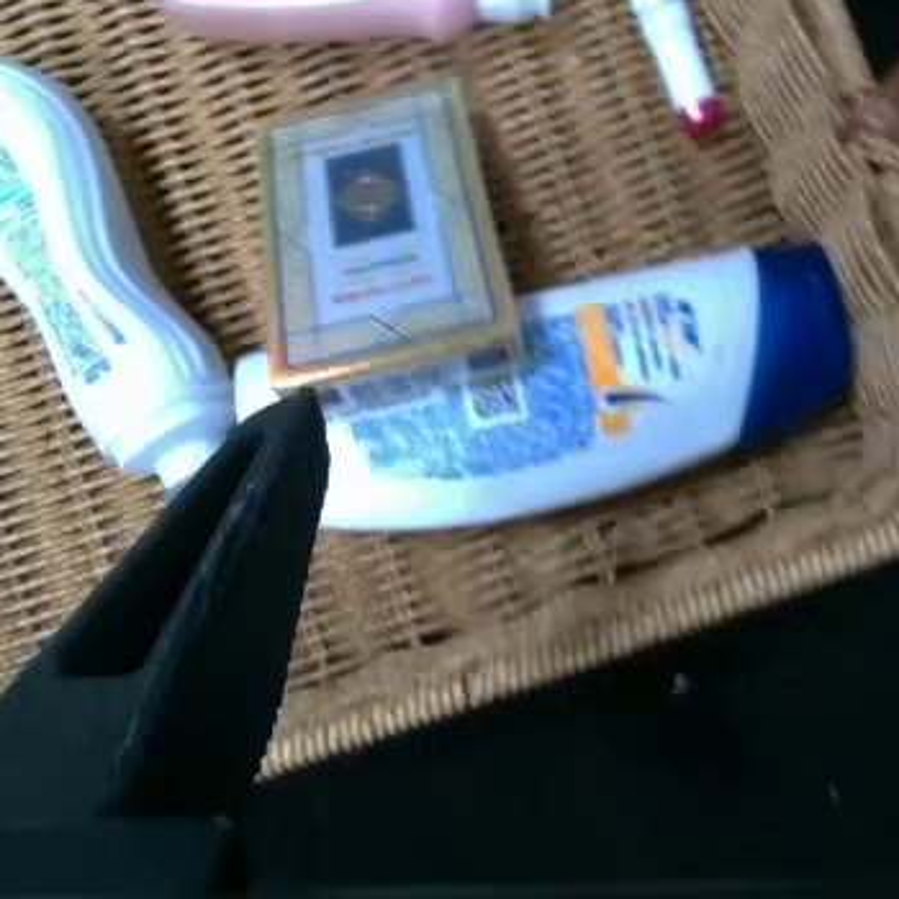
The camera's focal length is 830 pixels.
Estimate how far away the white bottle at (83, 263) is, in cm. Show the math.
Real span ≈ 3.8 cm
Edge pixels: (21, 303), (138, 228)
Span in pixels = sqrt((138 - 21)^2 + (303 - 228)^2) = 139 px
Distance from the camera = focal length * real span / span in pixels = 830 * 3.8 / 139 = 22.7 cm
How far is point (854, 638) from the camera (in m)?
0.251
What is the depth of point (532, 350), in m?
0.221
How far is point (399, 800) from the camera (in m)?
0.256
